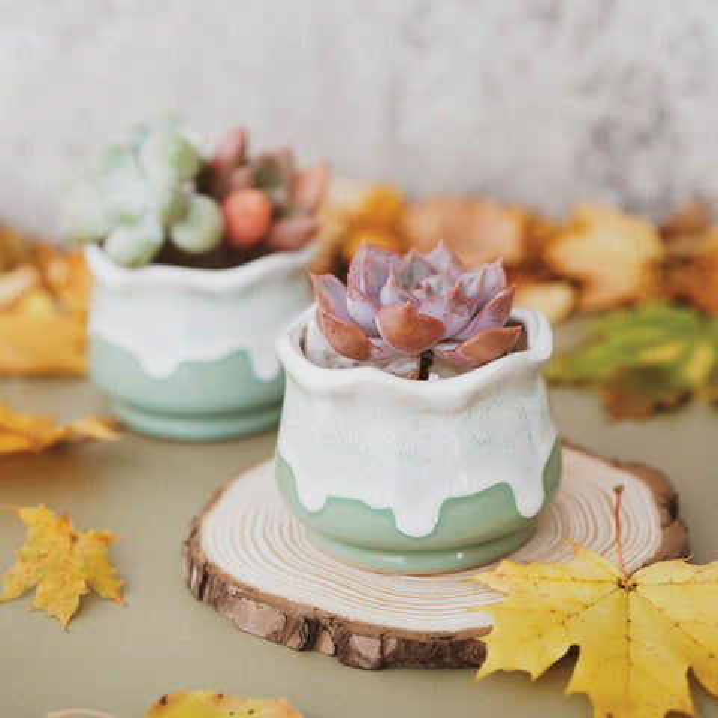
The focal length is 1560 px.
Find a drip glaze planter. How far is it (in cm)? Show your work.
Pixel: (419, 458)
Edges: (275, 464), (560, 452)
Apparent size = sqrt((560 - 275)**2 + (464 - 452)**2) = 285 px
True size ~ 8.1 cm
Depth = focal length * true size / apparent size = 1560 * 8.1 / 285 = 44.3 cm
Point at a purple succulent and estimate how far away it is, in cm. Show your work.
Pixel: (416, 310)
Edges: (317, 304), (519, 326)
Apparent size = sqrt((519 - 317)**2 + (326 - 304)**2) = 203 px
True size ~ 5.8 cm
Depth = focal length * true size / apparent size = 1560 * 5.8 / 203 = 44.6 cm
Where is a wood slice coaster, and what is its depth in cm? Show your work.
Pixel: (404, 606)
Edges: (193, 593), (687, 534)
Apparent size = sqrt((687 - 193)**2 + (593 - 534)**2) = 498 px
True size ~ 14.5 cm
Depth = focal length * true size / apparent size = 1560 * 14.5 / 498 = 45.4 cm
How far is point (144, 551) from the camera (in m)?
0.495
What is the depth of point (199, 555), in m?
0.465
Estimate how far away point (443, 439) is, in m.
0.438
